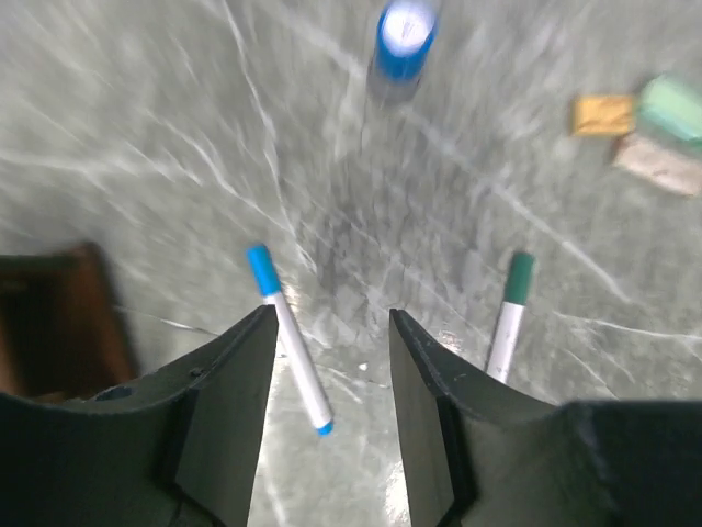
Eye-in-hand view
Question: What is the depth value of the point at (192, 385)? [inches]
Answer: It's 3.1in away.

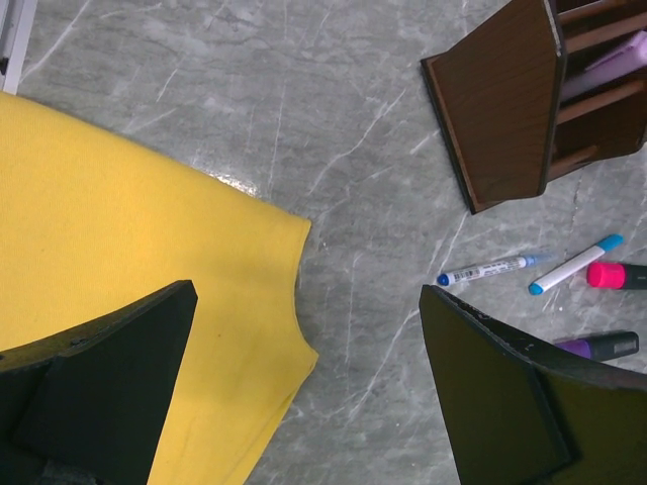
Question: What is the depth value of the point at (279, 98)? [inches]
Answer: It's 12.9in away.

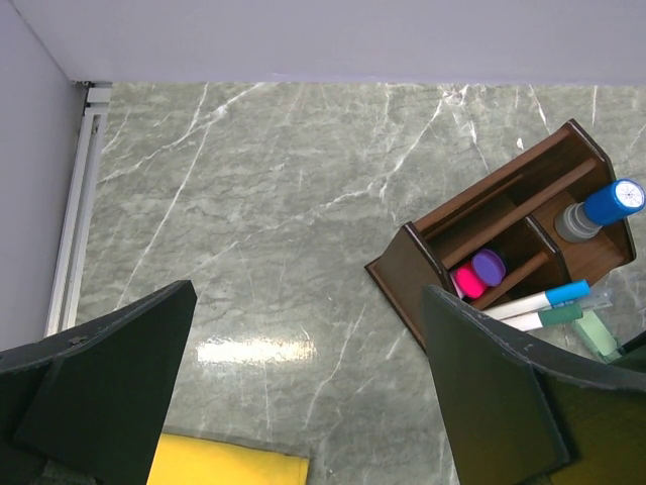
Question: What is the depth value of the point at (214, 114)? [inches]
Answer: It's 18.6in away.

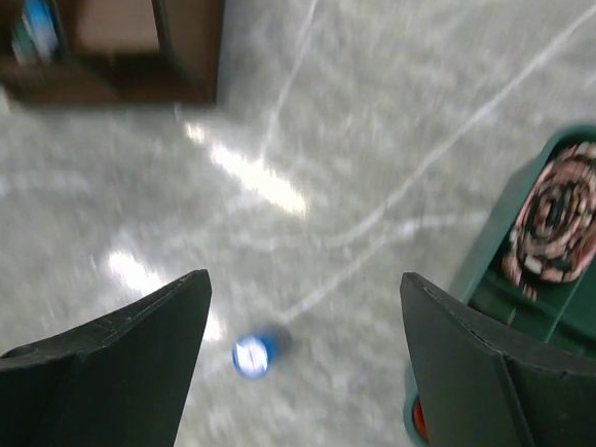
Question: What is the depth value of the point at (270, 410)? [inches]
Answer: It's 13.4in away.

